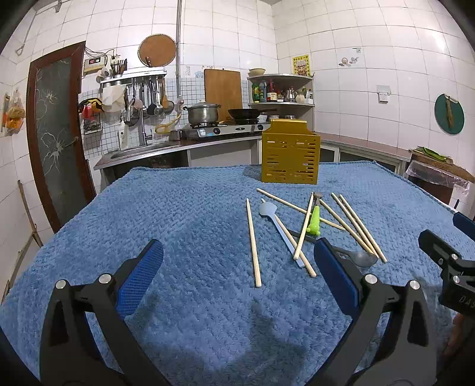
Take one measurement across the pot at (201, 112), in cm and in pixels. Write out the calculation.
Physical size ≈ 24.0 cm
Opposite edges: (187, 116), (218, 111)
Size in pixels = √((218 - 187)² + (116 - 111)²) = 31 px
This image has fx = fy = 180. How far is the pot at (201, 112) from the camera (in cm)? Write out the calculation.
Depth = focal length · physical size / size in pixels = 180 · 24.0 / 31 = 139.4 cm
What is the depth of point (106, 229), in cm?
27.4
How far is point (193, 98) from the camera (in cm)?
156.8
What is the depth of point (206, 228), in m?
0.294
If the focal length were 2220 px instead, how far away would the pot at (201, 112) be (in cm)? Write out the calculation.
Depth = focal length · physical size / size in pixels = 2220 · 24.0 / 31 = 1718.7 cm
